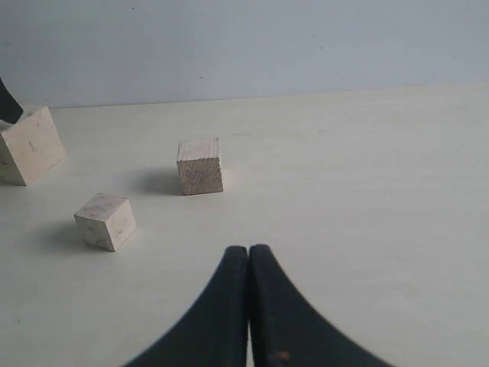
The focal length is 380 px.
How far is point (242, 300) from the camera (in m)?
0.088
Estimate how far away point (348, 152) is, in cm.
50.6
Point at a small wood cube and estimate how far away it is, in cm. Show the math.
Location: (105, 222)
Edges: (85, 242), (127, 200)
Size in pixels = √((127 - 85)² + (242 - 200)²) = 59 px
Actual size ≈ 6.2 cm
Distance = focal length × actual size / size in pixels = 380 × 6.2 / 59 = 39.9 cm
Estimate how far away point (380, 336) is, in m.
0.289
